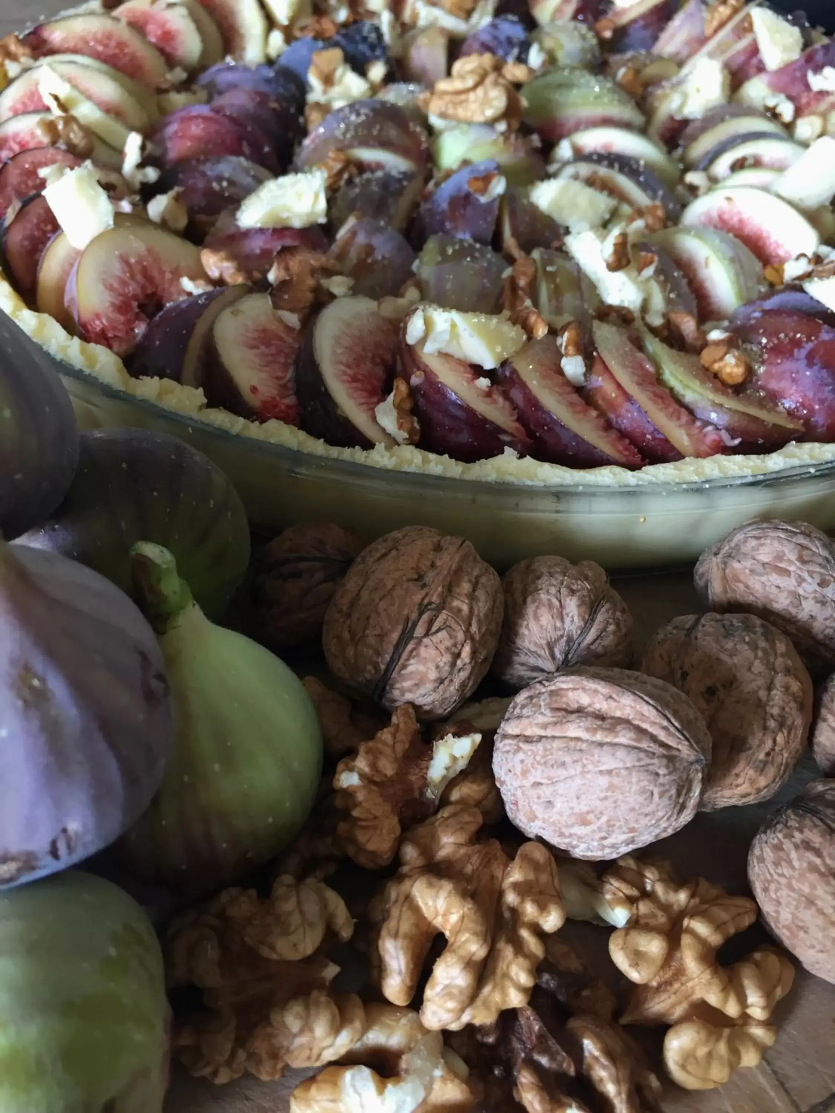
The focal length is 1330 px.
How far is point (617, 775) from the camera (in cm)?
23.4
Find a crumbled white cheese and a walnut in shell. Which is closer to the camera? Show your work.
Crumbled white cheese: pixel (465, 335), depth ≈ 29.9 cm
Walnut in shell: pixel (600, 761), depth ≈ 23.5 cm
Depths: 23.5 < 29.9
Closer: walnut in shell
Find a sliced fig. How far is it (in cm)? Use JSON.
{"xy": [346, 372], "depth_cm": 30.5}
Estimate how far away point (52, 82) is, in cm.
36.8
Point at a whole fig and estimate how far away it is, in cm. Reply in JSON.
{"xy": [222, 746], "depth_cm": 22.9}
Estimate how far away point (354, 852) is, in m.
0.245
